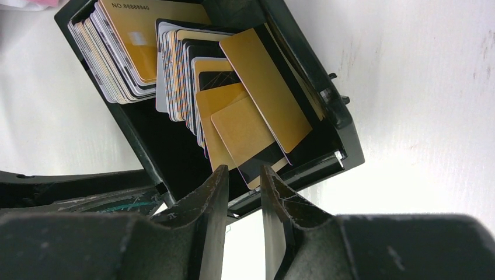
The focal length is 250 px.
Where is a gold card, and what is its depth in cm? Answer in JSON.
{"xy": [253, 65], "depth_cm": 15.7}
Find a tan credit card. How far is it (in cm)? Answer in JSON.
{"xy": [244, 133], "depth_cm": 15.8}
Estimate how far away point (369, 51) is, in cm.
18.6
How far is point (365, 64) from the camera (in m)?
0.188
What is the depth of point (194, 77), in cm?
14.7
